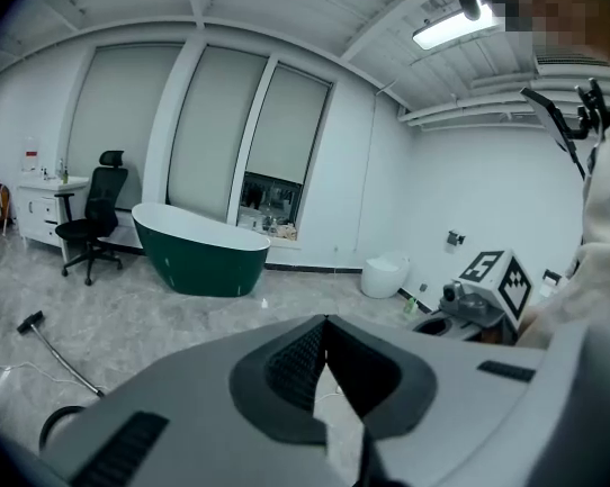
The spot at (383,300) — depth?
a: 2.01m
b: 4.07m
a
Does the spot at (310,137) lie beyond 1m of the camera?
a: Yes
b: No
a
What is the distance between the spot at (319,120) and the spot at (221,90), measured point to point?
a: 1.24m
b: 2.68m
a
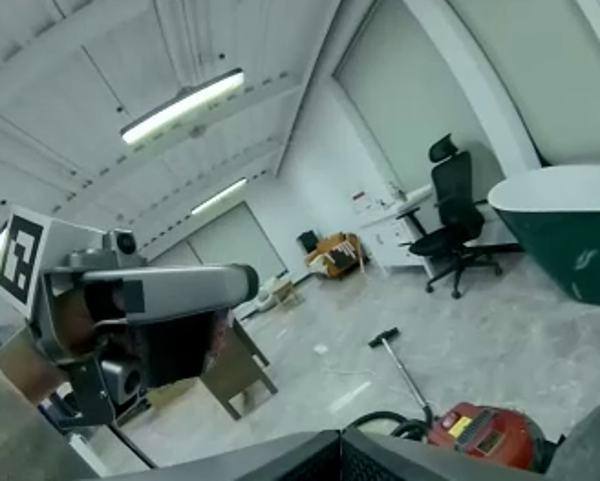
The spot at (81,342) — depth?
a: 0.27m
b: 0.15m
b
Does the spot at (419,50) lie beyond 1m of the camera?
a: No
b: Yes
b
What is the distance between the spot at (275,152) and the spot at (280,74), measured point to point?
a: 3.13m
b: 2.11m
b
